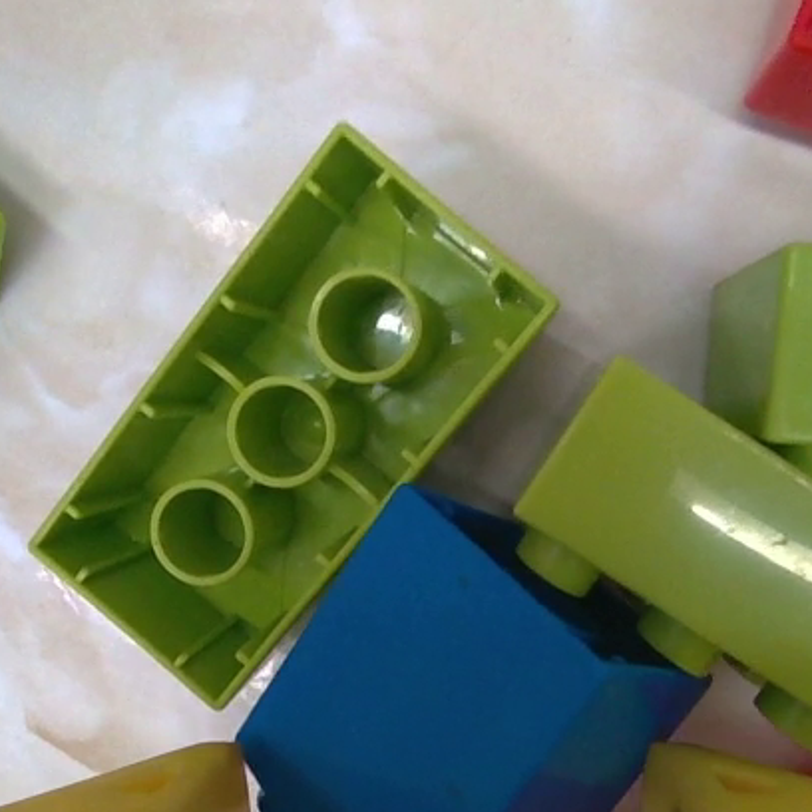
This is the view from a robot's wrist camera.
### If the upturned lime brick @ (291,408) stays put and the blue brick @ (440,727) is nudged so they touch, which way is the blue brick @ (440,727) nudged, right or left, as the camera sees it?
left

### If you tore the picture into two strips with a vertical tear separating the sloped lime brick @ (739,548) from the blue brick @ (440,727), which strip would the blue brick @ (440,727) be on, the left or right strip?
left

### Suppose the sloped lime brick @ (739,548) gets carried past the upturned lime brick @ (291,408) to its far side. Would it go right or left across the image?
left

